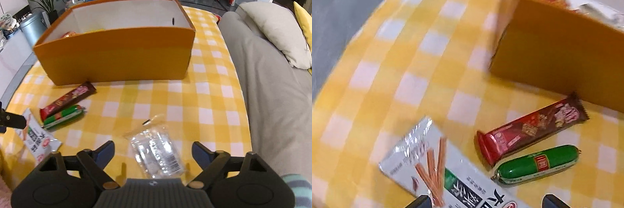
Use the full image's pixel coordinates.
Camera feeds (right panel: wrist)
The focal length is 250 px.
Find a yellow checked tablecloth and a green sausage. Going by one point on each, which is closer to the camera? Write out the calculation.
Yellow checked tablecloth: pixel (418, 50), depth ≈ 25.1 cm
Green sausage: pixel (536, 166), depth ≈ 22.1 cm
Comparison: 22.1 < 25.1
Answer: green sausage
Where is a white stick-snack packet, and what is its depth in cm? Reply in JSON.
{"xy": [455, 188], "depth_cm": 21.0}
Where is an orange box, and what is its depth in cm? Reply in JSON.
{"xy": [602, 70], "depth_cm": 21.8}
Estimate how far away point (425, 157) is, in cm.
21.3
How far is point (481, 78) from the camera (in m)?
0.258
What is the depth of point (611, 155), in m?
0.267
